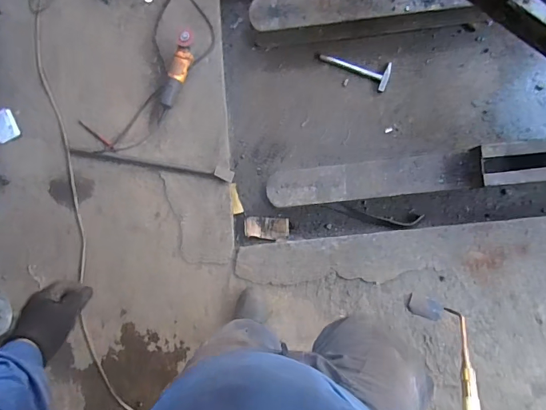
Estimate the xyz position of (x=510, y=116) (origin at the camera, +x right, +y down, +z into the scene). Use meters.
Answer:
(0.913, -0.335, 1.538)

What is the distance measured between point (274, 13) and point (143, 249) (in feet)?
3.201

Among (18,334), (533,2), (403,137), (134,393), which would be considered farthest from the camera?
(403,137)

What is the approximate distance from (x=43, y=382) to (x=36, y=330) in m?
0.082

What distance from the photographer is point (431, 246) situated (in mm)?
1392

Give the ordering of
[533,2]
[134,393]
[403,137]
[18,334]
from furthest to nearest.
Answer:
1. [403,137]
2. [134,393]
3. [533,2]
4. [18,334]

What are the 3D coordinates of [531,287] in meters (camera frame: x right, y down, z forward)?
(0.913, 0.293, 1.373)

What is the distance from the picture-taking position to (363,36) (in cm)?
158.7

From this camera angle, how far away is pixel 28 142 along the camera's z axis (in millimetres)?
1450

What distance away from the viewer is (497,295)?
1.379 metres

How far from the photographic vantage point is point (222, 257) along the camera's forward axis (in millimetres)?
1404

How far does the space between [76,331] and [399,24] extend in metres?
1.701

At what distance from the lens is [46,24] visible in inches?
59.90

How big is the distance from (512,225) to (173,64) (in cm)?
134.1

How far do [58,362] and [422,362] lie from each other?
1309mm

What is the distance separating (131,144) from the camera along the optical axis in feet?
4.764

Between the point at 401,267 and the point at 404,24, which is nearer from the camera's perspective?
the point at 401,267

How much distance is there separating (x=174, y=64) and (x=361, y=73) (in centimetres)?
71.4

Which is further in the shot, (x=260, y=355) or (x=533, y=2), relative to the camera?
(x=533, y=2)

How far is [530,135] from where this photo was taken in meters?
1.540

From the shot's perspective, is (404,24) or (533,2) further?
(404,24)

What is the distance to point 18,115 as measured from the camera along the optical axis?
1461 millimetres

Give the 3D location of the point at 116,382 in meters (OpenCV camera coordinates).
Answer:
(-0.567, 0.647, 1.361)
